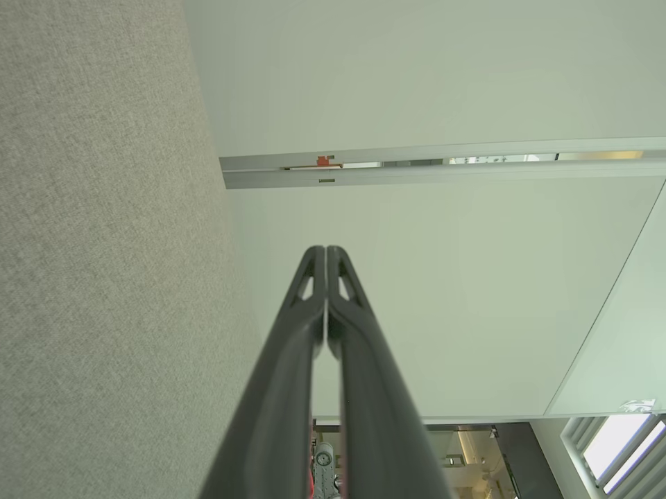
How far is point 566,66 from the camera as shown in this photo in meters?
0.616

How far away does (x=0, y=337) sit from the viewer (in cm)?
13.7

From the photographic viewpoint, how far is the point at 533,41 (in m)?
0.595

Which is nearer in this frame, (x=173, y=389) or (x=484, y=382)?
(x=173, y=389)

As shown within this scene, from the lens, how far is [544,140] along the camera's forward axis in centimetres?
69.7

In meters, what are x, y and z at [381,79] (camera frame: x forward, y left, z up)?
(0.639, -0.093, 0.327)

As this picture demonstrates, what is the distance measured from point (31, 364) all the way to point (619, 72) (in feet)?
2.959

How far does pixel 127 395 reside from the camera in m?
0.220

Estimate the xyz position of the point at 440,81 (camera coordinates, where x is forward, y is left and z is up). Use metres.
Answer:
(0.639, -0.204, 0.321)

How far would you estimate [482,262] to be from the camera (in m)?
0.883

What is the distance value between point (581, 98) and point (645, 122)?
14.7 cm

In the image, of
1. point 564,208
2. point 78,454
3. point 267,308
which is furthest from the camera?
point 267,308

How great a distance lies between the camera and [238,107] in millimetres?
670

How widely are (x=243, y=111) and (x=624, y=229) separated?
92.8cm

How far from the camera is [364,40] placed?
601 mm

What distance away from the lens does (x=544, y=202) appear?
31.05 inches

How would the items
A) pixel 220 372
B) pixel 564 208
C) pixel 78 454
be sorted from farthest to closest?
pixel 564 208
pixel 220 372
pixel 78 454

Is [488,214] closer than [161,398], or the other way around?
[161,398]

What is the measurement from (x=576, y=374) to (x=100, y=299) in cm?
143.4

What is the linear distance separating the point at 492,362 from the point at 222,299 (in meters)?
1.000

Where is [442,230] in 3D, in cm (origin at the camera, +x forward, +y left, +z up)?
(83.0, -26.4, 4.8)

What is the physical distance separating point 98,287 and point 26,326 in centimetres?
4.8

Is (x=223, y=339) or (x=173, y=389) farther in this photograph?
(x=223, y=339)
